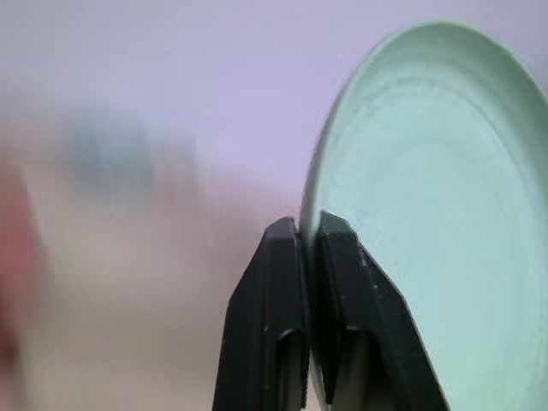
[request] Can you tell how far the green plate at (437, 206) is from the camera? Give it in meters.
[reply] 0.147 meters.
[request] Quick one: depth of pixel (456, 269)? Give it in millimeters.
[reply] 148 millimeters.
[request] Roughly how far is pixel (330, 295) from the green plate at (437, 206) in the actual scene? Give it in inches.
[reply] 4.0 inches.
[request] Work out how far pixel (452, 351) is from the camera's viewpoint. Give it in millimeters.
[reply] 144 millimeters.
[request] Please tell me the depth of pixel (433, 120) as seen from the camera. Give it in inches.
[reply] 5.9 inches.
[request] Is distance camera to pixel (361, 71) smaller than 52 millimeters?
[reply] No.
